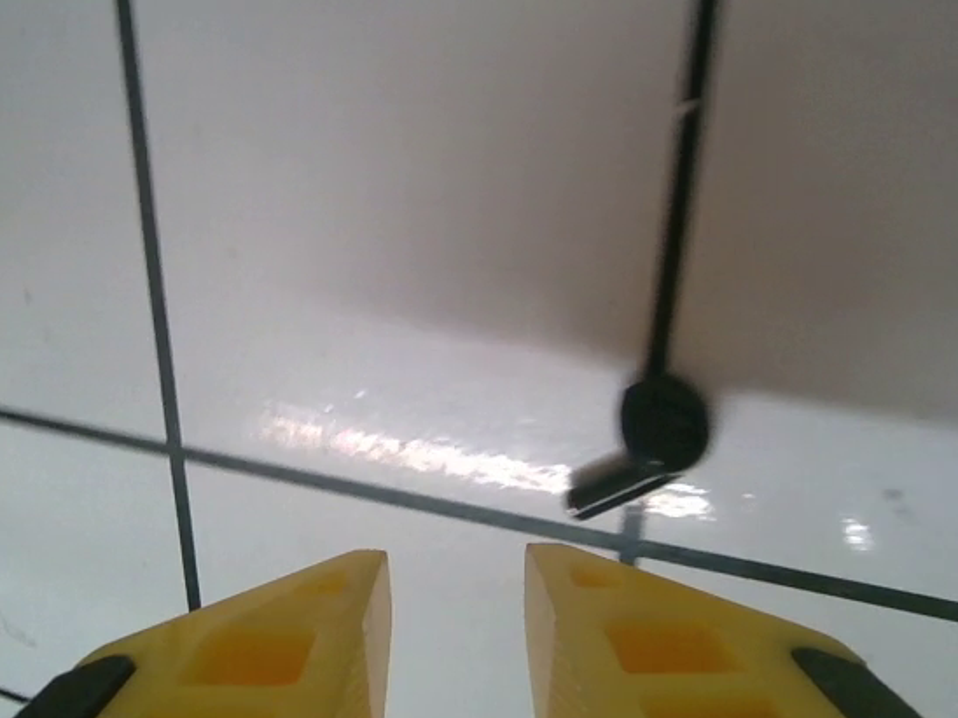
Q: How far vertically does the white tile at (11, 264) sit from the gripper's forward line, in the gripper's own frame in cm?
A: 1.7 cm up
Q: The white tile at (11, 264) left of the gripper?
A: Yep
Q: The white tile at (11, 264): still ahead of the fingertips after they advance 3 cm in the direction they face?
A: Yep
